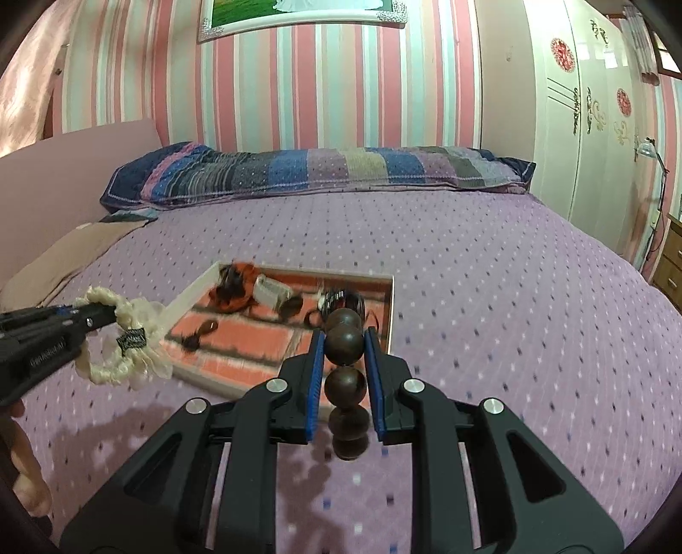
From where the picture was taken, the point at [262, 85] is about 1.31 m away.
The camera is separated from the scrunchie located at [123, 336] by 0.13 m.
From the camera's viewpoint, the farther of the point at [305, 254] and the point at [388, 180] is the point at [388, 180].
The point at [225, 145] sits 1.48 m from the camera.
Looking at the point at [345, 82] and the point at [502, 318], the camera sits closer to the point at [502, 318].
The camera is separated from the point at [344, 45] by 1.19 m.
